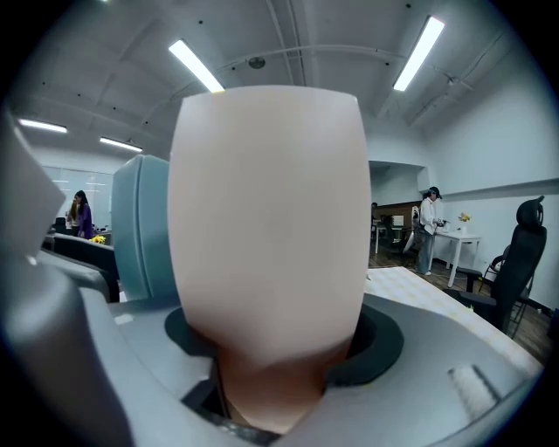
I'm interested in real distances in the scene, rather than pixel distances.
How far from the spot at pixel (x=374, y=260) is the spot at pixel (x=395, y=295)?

2.83m

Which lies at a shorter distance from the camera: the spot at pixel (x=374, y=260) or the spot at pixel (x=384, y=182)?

the spot at pixel (x=374, y=260)

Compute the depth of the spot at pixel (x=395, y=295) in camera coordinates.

0.34m

